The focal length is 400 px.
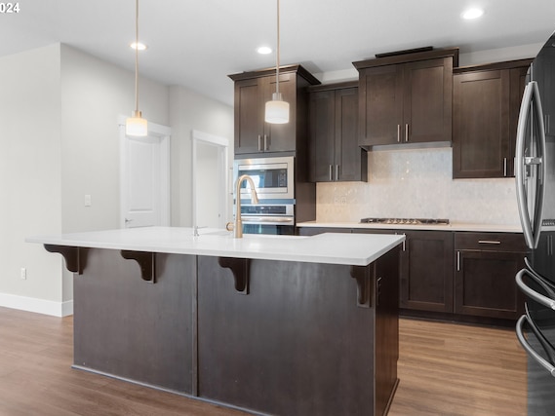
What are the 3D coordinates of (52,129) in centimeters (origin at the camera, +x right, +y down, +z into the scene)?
(-225, -79, 409)

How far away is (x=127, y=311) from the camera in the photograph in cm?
256

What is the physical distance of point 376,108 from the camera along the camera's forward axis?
4.14m

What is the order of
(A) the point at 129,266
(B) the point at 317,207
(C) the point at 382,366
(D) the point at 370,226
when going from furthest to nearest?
1. (B) the point at 317,207
2. (D) the point at 370,226
3. (A) the point at 129,266
4. (C) the point at 382,366

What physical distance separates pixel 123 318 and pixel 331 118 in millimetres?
3034

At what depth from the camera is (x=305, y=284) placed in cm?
206

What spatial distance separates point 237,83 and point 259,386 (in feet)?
11.6

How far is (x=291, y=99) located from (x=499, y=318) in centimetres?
297

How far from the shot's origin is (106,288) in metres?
2.64

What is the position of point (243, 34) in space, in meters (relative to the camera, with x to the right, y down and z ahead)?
(-0.32, -1.61, 3.75)

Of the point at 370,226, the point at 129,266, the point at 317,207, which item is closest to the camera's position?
the point at 129,266

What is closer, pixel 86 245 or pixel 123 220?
pixel 86 245

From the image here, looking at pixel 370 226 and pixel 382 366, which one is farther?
pixel 370 226

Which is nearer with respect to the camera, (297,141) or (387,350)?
(387,350)

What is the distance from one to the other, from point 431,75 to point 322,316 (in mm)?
2949

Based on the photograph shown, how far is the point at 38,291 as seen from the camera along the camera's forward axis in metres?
4.23

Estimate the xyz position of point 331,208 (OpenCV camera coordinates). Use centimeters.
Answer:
(65, 0, 483)

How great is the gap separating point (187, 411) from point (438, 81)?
3553 millimetres

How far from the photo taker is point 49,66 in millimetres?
4100

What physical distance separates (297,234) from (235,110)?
1621 mm

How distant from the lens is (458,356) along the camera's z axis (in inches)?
116

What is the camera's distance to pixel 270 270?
2.14m

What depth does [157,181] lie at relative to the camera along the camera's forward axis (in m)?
5.28
